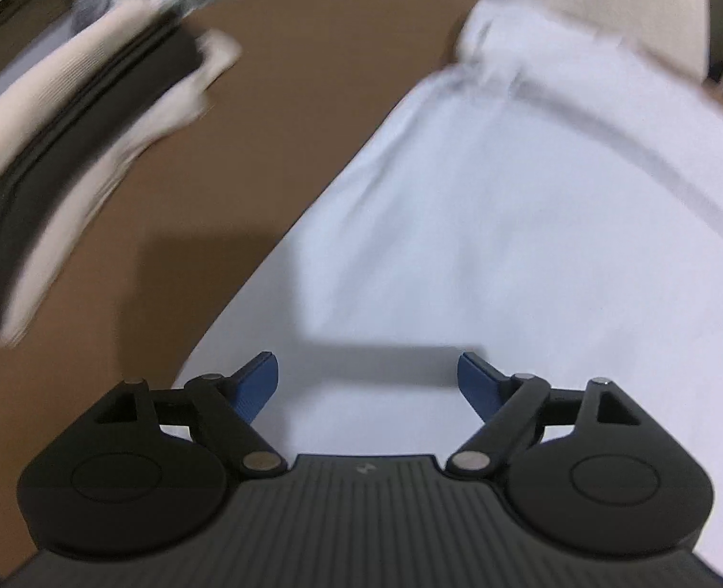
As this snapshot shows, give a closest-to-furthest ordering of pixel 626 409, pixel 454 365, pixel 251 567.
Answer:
pixel 251 567 → pixel 626 409 → pixel 454 365

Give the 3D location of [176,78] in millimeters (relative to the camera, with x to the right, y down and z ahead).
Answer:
(-166, -193, 245)

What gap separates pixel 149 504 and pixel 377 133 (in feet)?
0.81

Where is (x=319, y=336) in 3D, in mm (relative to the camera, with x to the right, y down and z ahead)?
(-21, 21, 182)

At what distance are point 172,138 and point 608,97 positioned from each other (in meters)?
0.40

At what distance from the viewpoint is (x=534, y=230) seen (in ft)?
0.63

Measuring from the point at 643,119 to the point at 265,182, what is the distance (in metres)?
0.32

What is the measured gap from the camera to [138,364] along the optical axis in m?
0.19

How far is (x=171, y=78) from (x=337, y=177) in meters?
0.19

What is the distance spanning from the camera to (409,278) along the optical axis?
189 millimetres

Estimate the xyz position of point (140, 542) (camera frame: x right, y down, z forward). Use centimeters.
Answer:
(-3.5, 3.9, 3.8)

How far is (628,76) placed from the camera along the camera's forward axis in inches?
8.87

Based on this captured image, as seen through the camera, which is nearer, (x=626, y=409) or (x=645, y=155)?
(x=626, y=409)

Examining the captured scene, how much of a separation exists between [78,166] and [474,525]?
14.29 inches

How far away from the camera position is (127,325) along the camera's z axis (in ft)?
0.66

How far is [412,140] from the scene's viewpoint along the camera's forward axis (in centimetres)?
23.0

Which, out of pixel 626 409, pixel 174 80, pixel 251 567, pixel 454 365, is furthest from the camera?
pixel 174 80

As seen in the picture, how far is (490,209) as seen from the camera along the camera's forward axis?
7.89 inches

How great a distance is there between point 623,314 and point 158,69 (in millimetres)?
390

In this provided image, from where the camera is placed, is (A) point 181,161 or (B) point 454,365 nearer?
(B) point 454,365

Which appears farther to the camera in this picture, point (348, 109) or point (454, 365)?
point (348, 109)

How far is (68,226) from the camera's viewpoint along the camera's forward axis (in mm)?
239

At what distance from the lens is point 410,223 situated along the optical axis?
203 millimetres
